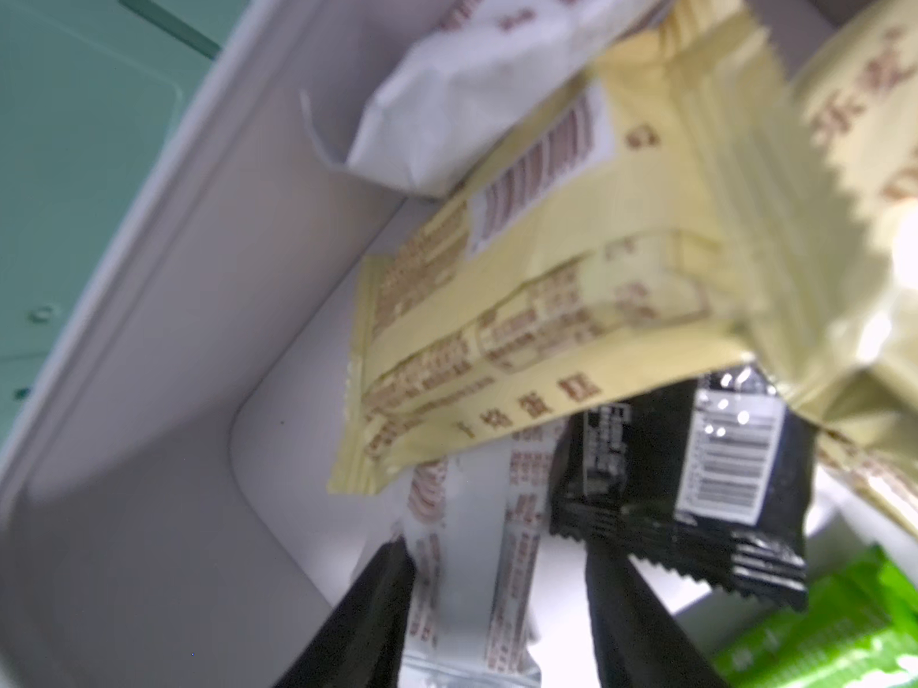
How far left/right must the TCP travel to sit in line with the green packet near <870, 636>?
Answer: I'd say 7.7 centimetres to the right.
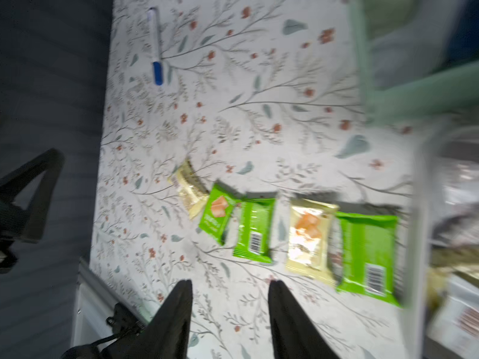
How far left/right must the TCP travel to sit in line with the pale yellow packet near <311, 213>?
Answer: I'd say 8.6 centimetres to the right.
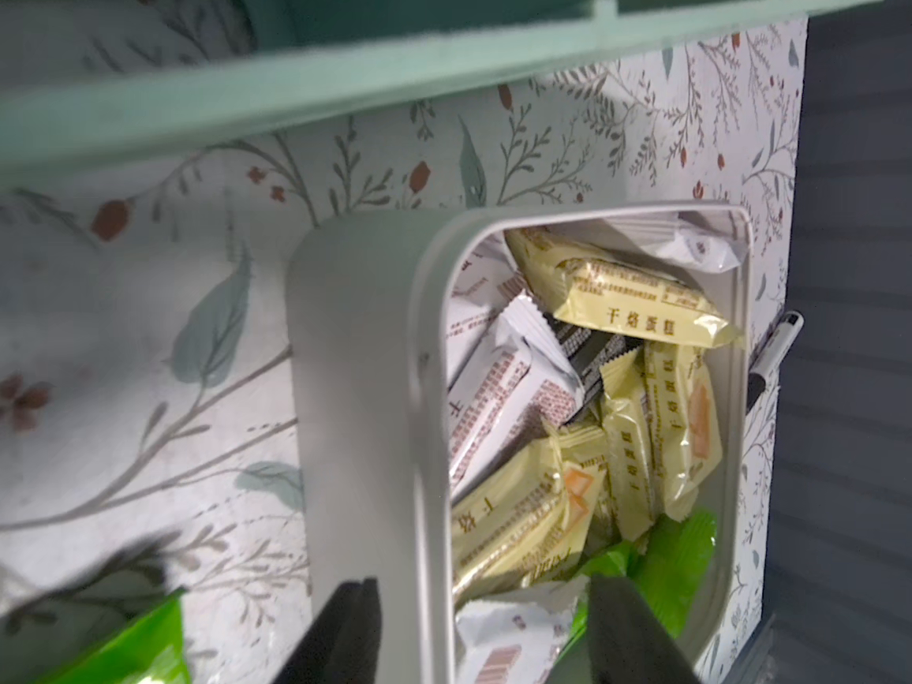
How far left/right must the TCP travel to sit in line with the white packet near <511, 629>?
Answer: I'd say 1.1 centimetres to the right.
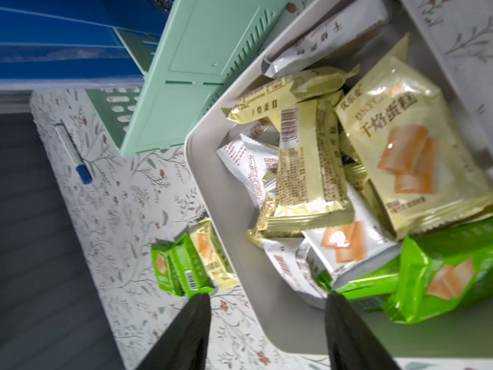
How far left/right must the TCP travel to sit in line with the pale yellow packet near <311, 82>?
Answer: I'd say 2.2 centimetres to the right.
